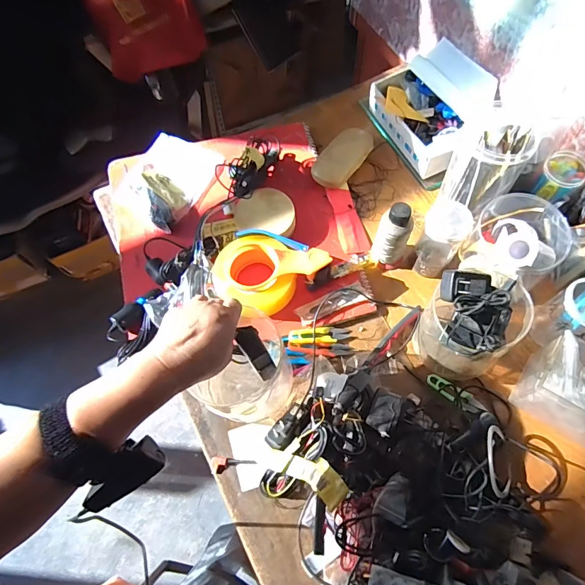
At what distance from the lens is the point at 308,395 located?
1.779 feet

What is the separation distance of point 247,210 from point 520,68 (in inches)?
19.36

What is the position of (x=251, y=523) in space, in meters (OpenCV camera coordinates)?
(-0.051, 0.293, 0.495)

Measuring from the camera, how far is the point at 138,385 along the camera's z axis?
340 millimetres

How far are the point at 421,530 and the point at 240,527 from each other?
225mm

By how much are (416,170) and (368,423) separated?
1.518ft

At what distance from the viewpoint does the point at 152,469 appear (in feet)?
1.178

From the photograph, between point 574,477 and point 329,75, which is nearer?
point 574,477

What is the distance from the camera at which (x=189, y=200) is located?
71.1 cm

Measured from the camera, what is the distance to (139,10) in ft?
3.707

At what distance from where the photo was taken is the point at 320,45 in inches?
62.04

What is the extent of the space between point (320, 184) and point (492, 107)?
318mm

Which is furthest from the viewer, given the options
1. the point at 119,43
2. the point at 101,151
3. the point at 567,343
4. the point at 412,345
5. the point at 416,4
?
the point at 101,151

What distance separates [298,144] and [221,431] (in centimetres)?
52.9

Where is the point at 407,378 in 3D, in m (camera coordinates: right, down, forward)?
(0.169, 0.127, 0.571)

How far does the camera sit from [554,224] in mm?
564

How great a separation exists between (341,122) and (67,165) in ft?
2.956

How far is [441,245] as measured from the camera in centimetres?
62.4

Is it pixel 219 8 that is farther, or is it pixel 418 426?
pixel 219 8

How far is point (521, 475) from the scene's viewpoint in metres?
0.511

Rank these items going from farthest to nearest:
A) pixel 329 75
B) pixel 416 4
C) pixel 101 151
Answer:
pixel 329 75, pixel 101 151, pixel 416 4

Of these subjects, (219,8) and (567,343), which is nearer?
(567,343)

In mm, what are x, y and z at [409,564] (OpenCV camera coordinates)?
(139, 321, 449)
